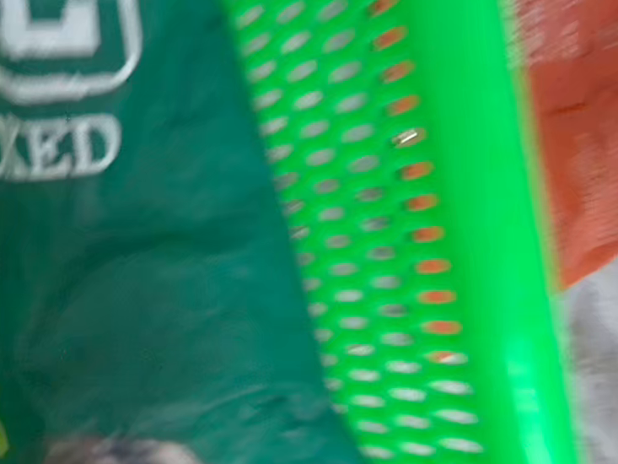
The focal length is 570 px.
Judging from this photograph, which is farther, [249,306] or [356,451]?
[356,451]

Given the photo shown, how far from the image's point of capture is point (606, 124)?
34.9 centimetres

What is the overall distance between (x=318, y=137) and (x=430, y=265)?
1.51 inches

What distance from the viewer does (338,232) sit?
149 millimetres

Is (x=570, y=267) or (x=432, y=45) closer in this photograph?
(x=432, y=45)

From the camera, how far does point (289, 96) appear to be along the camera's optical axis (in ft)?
0.475

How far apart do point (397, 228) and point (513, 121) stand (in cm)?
3.1

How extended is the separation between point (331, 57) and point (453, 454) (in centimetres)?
9.5

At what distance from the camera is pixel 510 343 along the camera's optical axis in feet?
0.448

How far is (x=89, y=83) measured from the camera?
0.377ft

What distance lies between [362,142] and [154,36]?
54mm

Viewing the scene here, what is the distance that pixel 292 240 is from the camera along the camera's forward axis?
15.4 centimetres

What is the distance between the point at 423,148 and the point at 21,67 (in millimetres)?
86

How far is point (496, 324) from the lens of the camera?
0.136m

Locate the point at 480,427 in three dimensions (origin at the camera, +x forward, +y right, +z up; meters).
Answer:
(0.145, 0.038, -0.043)

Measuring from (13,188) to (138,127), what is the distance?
0.105ft

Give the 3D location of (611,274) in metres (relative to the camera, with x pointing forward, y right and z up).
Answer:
(0.394, 0.175, -0.024)

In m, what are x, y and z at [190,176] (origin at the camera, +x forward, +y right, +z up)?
(0.133, -0.029, 0.012)

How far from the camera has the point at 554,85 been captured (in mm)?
337

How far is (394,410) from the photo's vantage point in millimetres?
156

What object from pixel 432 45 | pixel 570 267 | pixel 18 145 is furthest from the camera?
pixel 570 267

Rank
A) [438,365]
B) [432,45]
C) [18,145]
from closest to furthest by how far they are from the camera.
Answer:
[18,145] → [432,45] → [438,365]

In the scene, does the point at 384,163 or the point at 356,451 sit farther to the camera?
the point at 356,451
